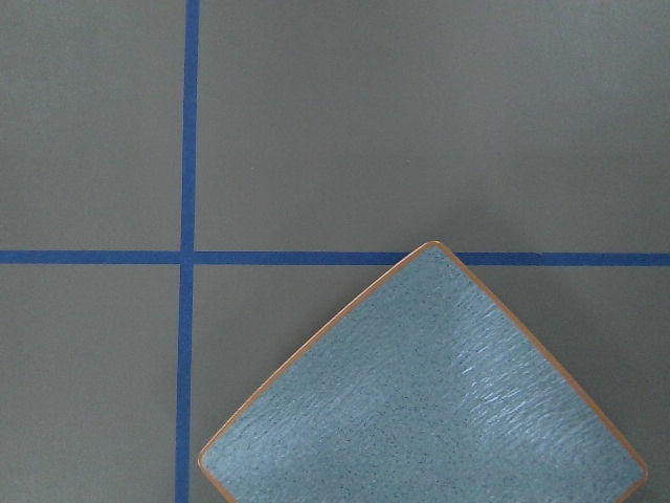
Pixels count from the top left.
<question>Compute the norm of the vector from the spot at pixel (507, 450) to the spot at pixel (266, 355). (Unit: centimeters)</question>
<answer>approximately 18.1 cm</answer>
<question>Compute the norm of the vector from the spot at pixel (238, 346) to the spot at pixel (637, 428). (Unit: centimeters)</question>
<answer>approximately 31.3 cm</answer>
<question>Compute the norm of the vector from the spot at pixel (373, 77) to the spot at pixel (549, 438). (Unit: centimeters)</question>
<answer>approximately 28.9 cm</answer>
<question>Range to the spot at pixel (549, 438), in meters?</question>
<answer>approximately 0.318 m</answer>
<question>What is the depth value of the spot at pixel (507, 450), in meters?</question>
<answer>approximately 0.324 m</answer>
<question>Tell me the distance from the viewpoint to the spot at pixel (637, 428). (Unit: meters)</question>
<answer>approximately 0.373 m</answer>
